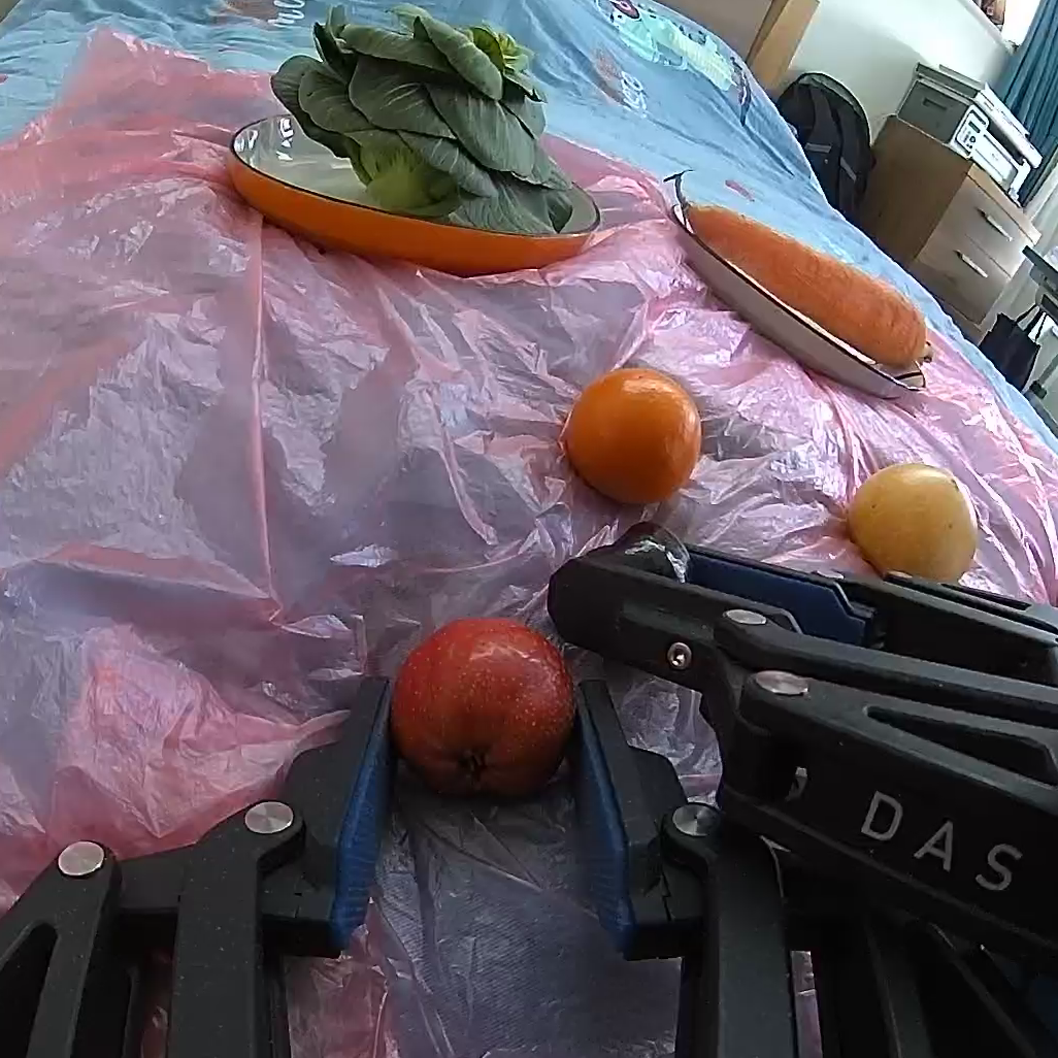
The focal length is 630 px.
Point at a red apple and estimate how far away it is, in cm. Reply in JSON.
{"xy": [483, 695], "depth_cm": 9.9}
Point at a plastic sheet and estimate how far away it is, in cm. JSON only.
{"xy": [53, 495], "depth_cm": 9.6}
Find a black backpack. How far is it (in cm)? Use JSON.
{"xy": [826, 118], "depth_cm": 122.5}
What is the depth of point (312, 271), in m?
0.179
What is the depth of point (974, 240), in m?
1.255
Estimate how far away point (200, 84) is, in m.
0.248
